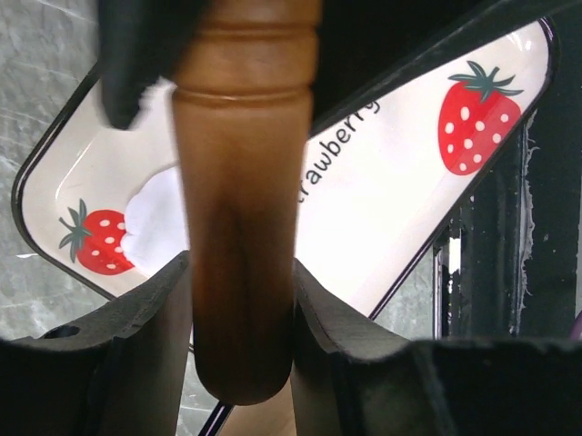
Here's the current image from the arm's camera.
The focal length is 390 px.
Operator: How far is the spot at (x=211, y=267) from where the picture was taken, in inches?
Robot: ~3.4 in
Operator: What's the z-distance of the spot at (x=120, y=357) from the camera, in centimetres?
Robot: ~6.2 cm
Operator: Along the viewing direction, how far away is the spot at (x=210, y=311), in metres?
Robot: ~0.094 m
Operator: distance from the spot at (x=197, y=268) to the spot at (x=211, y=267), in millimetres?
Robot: ~5 mm
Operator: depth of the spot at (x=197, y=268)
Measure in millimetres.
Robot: ~89 mm
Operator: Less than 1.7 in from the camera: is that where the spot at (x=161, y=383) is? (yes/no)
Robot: no
